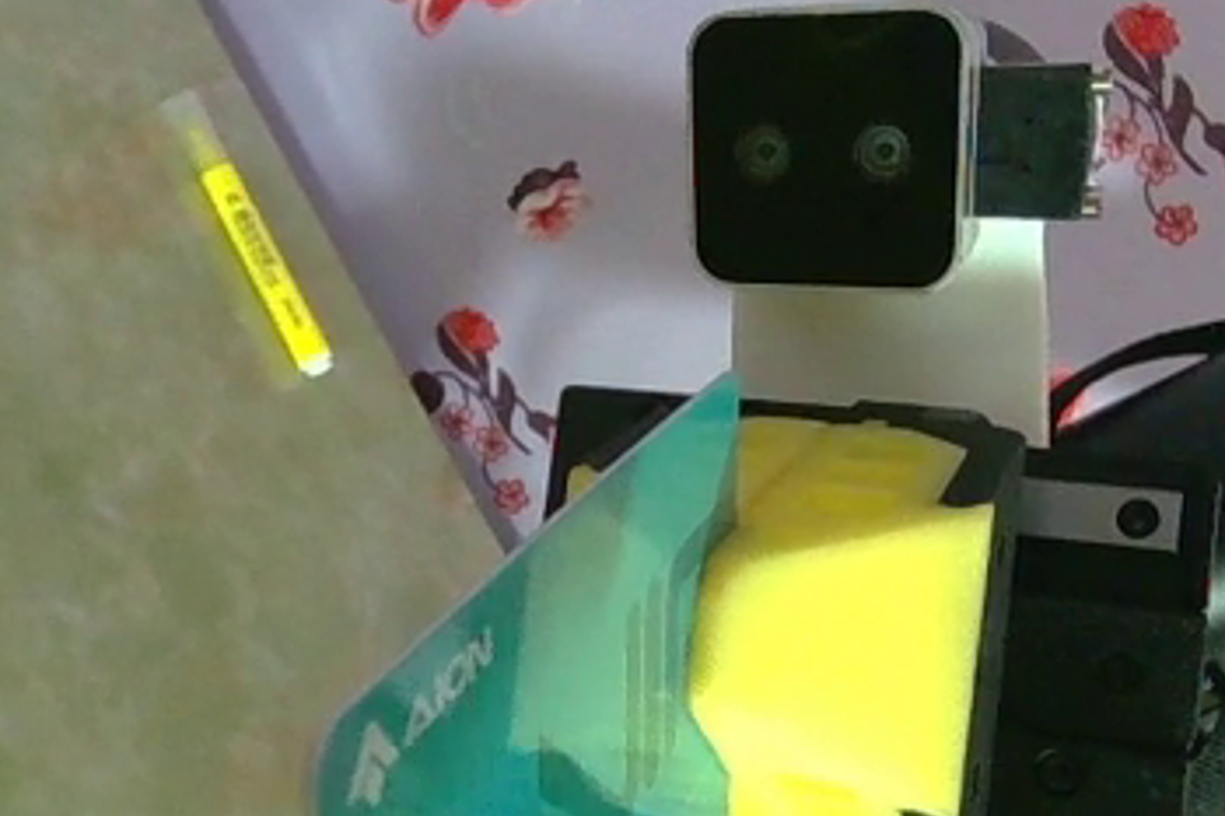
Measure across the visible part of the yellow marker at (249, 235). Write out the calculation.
Actual span ≈ 13.2 cm
Edges: (178, 100), (320, 370)
Span in the image = √((320 − 178)² + (370 − 100)²) = 305 px
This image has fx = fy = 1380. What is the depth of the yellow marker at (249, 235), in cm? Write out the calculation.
Depth = focal length × actual span ÷ span in the image = 1380 × 13.2 ÷ 305 = 59.7 cm
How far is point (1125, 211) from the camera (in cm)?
68.7
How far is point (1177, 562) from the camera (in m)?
0.20
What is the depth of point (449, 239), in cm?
75.0
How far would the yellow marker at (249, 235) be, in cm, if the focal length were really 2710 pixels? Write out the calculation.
Depth = focal length × actual span ÷ span in the image = 2710 × 13.2 ÷ 305 = 117.3 cm
